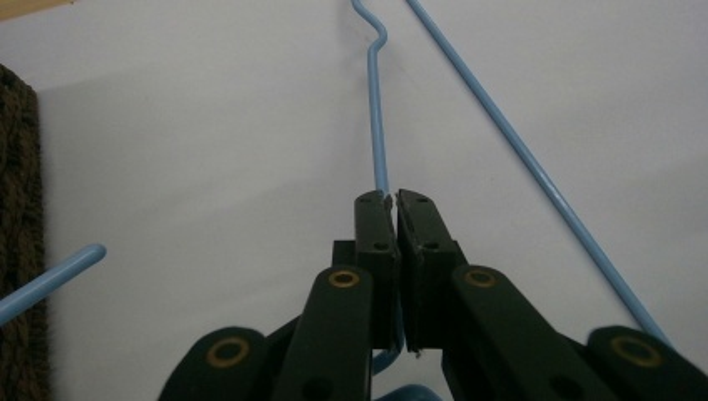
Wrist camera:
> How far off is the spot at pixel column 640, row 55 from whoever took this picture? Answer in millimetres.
186
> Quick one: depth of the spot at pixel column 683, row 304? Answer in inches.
5.4
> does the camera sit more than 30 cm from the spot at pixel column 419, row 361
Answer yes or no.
No.
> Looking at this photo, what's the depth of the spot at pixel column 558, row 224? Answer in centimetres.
15.2
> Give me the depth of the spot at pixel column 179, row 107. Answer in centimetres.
18.1
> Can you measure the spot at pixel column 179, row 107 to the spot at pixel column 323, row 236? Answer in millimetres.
101
